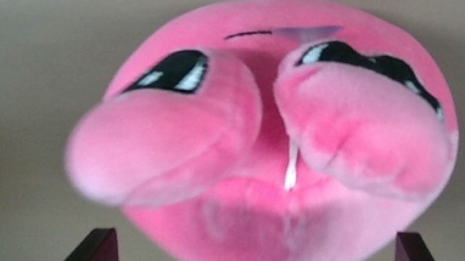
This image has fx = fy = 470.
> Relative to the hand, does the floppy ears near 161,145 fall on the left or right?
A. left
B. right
A
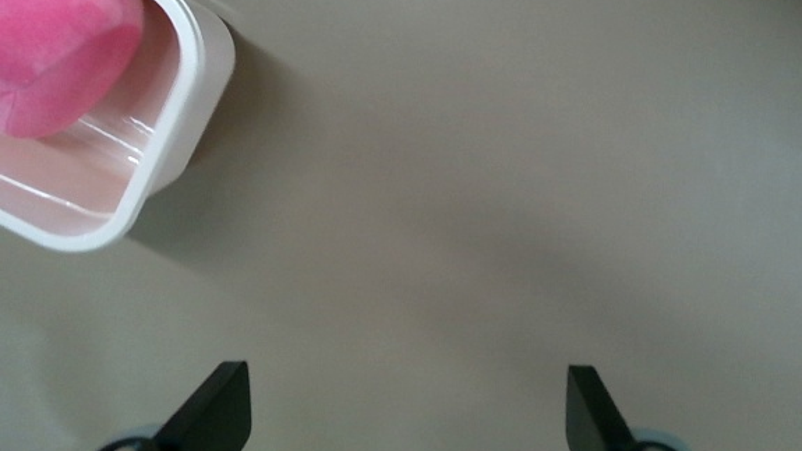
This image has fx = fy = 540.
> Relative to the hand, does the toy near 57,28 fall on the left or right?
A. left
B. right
A
